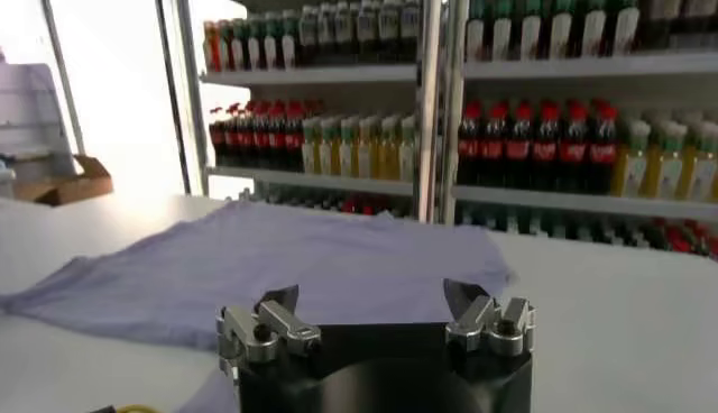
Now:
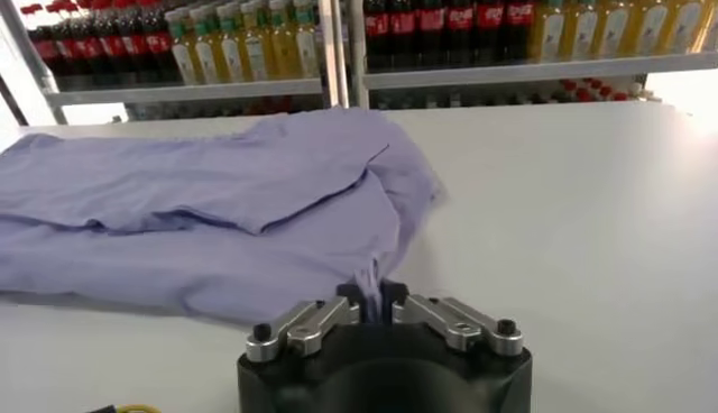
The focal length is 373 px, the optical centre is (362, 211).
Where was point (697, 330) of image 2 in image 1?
[633, 348]
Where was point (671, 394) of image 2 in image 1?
[594, 376]
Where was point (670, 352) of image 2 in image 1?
[607, 356]
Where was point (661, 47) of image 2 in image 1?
out of view
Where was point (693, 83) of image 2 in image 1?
out of view
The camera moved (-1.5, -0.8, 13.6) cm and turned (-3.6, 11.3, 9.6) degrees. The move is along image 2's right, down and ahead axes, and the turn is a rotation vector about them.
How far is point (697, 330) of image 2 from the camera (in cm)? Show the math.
Same point in image 1: (633, 348)
Lens distortion: small
Without the rotation = (633, 348) rotated by (3.6, -11.3, -9.6) degrees = (545, 273)
Parallax in x = 545 − 697 = -152 px
Pixels from centre = 545 − 362 = 183 px
Depth = (focal length × move right − pixels from centre × move ahead) ÷ parallax = (373 × (-1.5) − 183 × 13.6) ÷ (-152) = (-559.5 − 2488.8) ÷ (-152) = -3048.3 ÷ (-152) = 20.1 cm
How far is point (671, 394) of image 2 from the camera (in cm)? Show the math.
Same point in image 1: (594, 376)
Lens distortion: small
Without the rotation = (594, 376) rotated by (3.6, -11.3, -9.6) degrees = (517, 304)
Parallax in x = 517 − 671 = -154 px
Pixels from centre = 517 − 362 = 155 px
Depth = (focal length × move right − pixels from centre × move ahead) ÷ parallax = (373 × (-1.5) − 155 × 13.6) ÷ (-154) = (-559.5 − 2108) ÷ (-154) = -2667.5 ÷ (-154) = 17.3 cm
